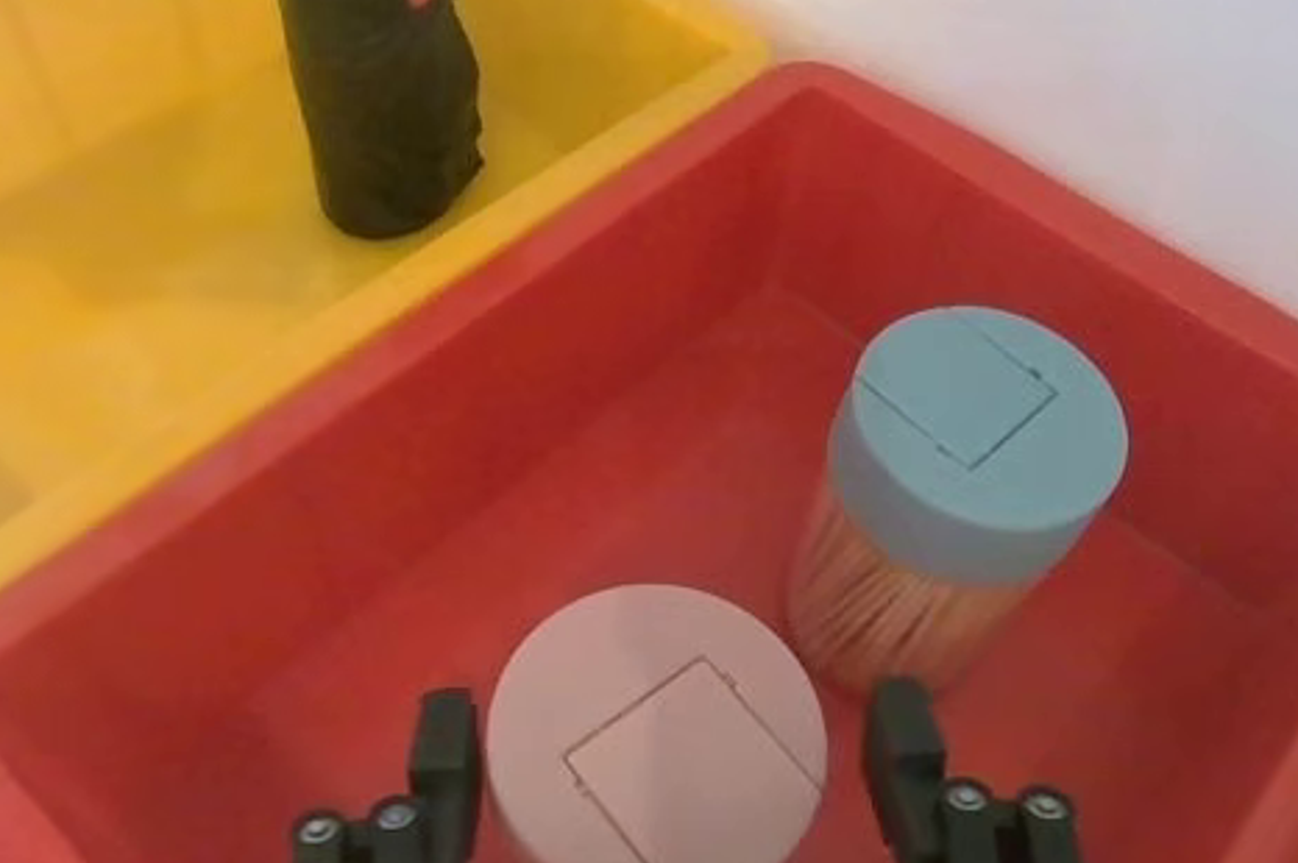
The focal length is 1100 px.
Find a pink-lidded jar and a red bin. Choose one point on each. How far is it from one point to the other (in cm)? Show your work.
Pink-lidded jar: pixel (650, 747), depth ≈ 15.6 cm
Red bin: pixel (96, 705), depth ≈ 19.8 cm
Offset in the image plane ≈ 9.9 cm
Depth offset = 19.8 - 15.6 = 4.2 cm
Total distance = sqrt(offset in the image plane^2 + depth offset^2) = sqrt(9.9^2 + 4.2^2) = 10.8 cm
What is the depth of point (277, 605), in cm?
22.5
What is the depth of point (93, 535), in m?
0.18
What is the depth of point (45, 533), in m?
0.18
